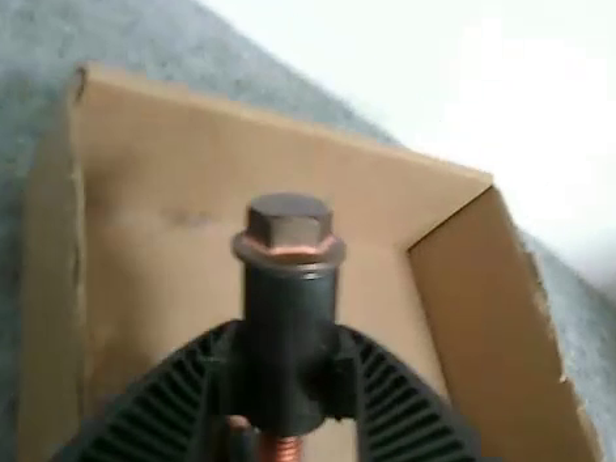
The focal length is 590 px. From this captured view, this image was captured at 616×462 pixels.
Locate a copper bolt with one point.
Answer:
(289,233)

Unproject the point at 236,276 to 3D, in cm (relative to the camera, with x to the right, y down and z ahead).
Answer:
(-2.4, 1.5, 19.6)

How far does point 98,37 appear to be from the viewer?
21.2 cm

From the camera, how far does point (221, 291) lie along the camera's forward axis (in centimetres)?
19.0

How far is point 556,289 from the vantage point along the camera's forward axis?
0.325 meters

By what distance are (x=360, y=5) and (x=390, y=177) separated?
88 mm

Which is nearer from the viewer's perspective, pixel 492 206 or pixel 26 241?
pixel 26 241

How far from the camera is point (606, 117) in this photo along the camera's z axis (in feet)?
0.895

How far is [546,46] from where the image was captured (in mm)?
251

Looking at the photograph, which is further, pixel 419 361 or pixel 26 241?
pixel 419 361

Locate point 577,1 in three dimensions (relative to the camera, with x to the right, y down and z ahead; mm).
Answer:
(108, -91, 236)

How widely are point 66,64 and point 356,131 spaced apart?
0.440ft

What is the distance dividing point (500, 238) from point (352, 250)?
0.185 feet

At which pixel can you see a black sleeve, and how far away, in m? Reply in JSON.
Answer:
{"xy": [290, 337], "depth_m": 0.105}

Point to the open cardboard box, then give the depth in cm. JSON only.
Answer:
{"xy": [137, 241], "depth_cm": 18.0}

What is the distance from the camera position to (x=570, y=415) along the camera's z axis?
18.8cm

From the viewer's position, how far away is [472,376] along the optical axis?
0.713ft

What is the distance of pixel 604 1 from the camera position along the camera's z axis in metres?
0.234

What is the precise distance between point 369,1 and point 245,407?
0.618 feet

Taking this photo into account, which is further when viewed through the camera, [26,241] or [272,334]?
[26,241]
